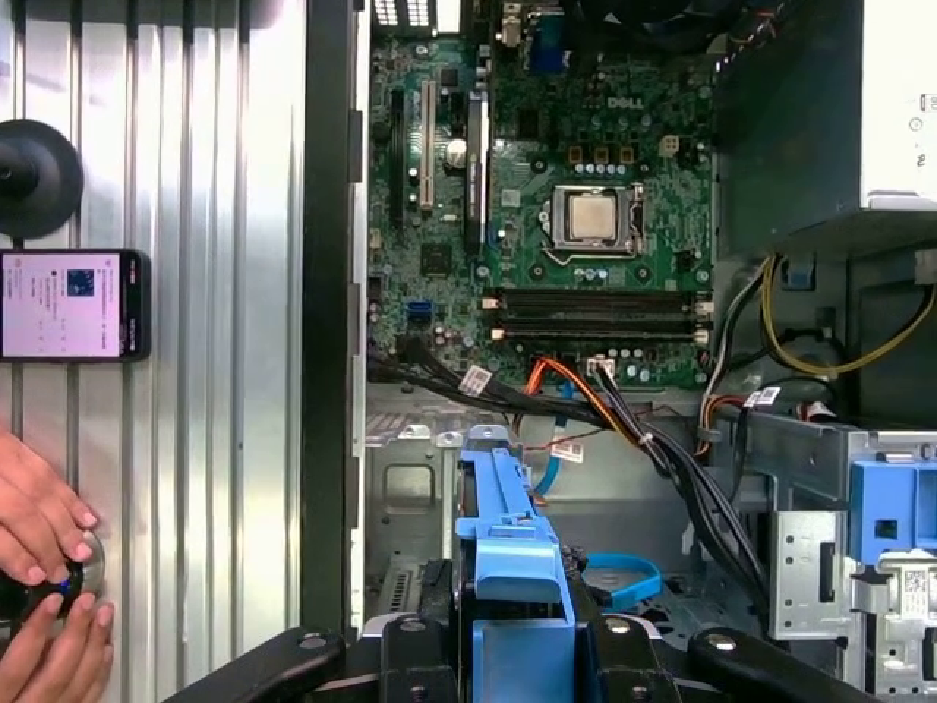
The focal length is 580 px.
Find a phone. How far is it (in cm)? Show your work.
Position in the image: (76, 303)
Endpoints: (75, 249), (75, 361)
Size in the image = 361 - 249 = 112 px
True size ~ 7.8 cm
Distance from the camera = focal length * true size / size in the image = 580 * 7.8 / 112 = 40.4 cm
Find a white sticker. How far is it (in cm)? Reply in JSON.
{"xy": [476, 377], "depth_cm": 33.4}
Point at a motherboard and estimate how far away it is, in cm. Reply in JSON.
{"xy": [542, 220], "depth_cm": 40.5}
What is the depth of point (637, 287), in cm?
41.0
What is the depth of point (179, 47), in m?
0.417
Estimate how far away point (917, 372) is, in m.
0.356
